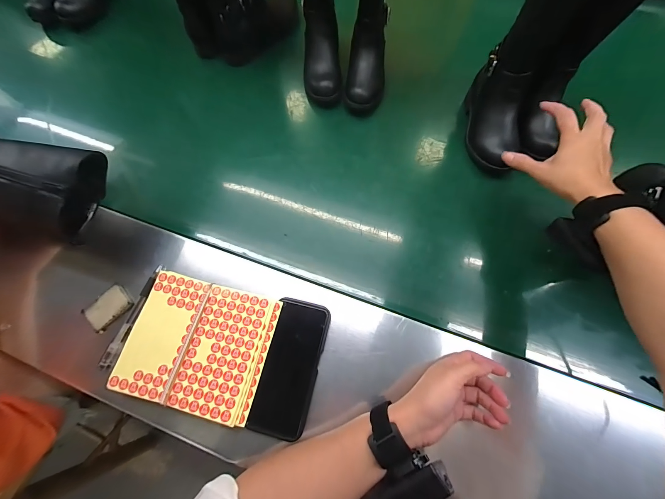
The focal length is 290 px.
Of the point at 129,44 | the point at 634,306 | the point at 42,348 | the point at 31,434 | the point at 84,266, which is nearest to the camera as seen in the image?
the point at 634,306

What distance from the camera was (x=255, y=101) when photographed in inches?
26.61

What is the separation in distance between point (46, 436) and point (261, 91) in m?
0.801

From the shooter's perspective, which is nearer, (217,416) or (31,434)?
(217,416)

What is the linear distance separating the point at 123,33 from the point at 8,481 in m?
1.002

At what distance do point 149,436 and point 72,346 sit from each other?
58.7 centimetres

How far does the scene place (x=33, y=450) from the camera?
50.0cm

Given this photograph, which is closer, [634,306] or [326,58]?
[634,306]

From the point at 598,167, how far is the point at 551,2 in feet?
0.692

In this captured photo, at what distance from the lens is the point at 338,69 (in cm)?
56.7

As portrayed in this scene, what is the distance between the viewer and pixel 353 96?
0.534 metres

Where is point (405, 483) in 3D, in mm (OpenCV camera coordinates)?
(76, 244, 299)

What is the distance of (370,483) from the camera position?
30.3cm

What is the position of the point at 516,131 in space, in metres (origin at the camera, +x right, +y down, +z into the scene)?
(0.305, -0.196, 0.475)

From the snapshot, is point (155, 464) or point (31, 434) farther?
point (155, 464)

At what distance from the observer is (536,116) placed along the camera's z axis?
0.489m

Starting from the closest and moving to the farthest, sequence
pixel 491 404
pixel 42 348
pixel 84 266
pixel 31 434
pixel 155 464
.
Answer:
pixel 491 404 → pixel 31 434 → pixel 42 348 → pixel 84 266 → pixel 155 464

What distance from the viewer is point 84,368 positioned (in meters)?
0.628

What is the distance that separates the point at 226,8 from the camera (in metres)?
0.530

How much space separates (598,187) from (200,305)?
1.685 ft

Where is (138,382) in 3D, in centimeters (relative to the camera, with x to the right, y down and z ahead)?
(-24.5, 16.9, 36.2)

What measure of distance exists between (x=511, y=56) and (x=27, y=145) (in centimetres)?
68.5

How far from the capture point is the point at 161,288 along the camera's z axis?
0.408 m
